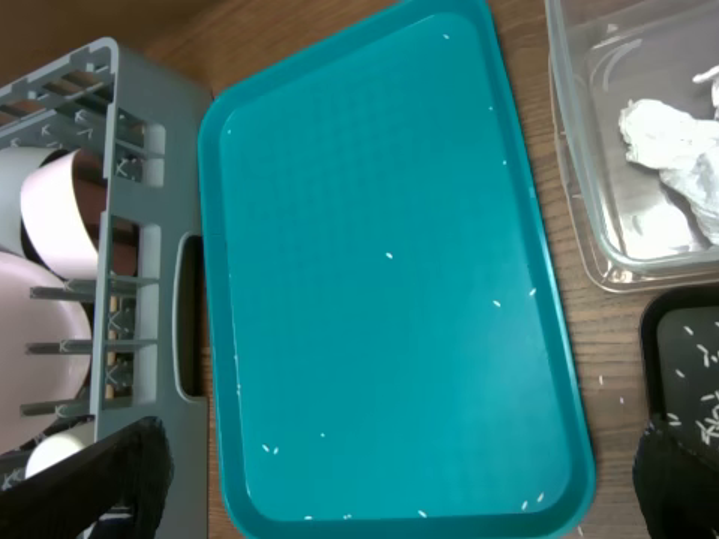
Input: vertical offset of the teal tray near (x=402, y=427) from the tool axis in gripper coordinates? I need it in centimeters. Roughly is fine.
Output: It's 19 centimeters down in the gripper's frame.
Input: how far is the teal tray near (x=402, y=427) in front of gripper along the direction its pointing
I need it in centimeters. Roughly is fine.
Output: 21 centimeters along the approach axis.
